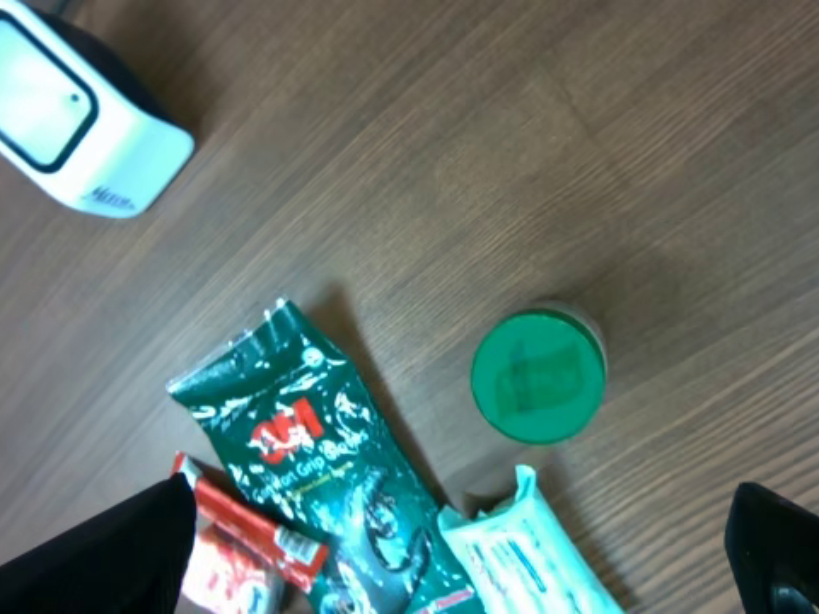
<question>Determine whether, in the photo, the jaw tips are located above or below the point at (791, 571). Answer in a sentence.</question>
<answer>In the photo, the jaw tips are above the point at (791, 571).</answer>
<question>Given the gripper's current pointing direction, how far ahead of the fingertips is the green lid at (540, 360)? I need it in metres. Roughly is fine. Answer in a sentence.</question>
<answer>The remaining forward travel before the fingers are even with the green lid at (540, 360) is 0.16 metres.</answer>
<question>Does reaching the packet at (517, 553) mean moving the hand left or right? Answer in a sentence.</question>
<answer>Relative to my fingers, the packet at (517, 553) is on my right.</answer>
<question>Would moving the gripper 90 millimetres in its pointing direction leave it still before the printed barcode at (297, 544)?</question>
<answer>Yep</answer>
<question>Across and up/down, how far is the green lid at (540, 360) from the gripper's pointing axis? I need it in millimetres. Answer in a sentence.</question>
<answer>In the gripper's frame, pointing the fingers straight at the green lid at (540, 360) calls for a shift of 38 millimetres right and 65 millimetres down.</answer>
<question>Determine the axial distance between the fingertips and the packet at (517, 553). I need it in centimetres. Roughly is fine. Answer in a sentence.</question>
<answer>Looking down the gripper's axis, the fingertips are behind the packet at (517, 553) by 17 centimetres.</answer>
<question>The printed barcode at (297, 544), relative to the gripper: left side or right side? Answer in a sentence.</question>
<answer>Relative to the end effector, the printed barcode at (297, 544) falls on the left.</answer>
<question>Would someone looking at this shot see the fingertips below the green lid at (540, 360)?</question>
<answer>Yep.</answer>
